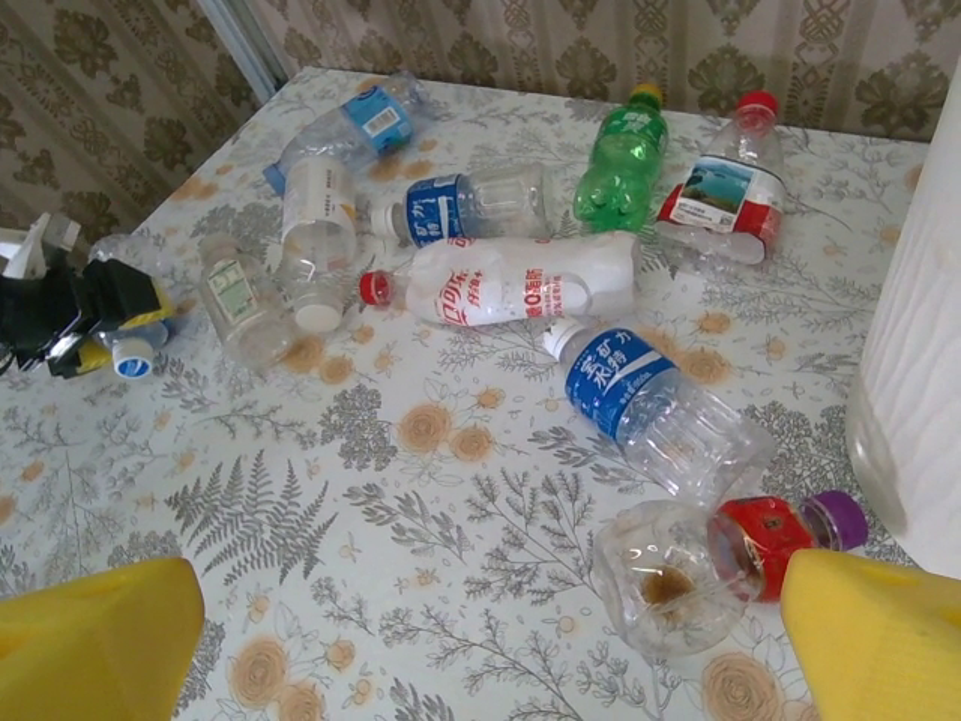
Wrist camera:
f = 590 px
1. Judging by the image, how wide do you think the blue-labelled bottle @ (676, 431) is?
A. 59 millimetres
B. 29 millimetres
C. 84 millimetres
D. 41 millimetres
A
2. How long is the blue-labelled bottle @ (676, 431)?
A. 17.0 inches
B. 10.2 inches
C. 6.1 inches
C
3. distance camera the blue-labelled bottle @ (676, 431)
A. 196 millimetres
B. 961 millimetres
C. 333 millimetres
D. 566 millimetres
C
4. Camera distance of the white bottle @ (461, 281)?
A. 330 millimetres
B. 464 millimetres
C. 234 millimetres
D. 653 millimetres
B
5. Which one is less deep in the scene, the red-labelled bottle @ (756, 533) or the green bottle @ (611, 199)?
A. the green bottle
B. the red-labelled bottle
B
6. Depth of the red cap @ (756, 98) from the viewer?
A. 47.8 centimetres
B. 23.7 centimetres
A
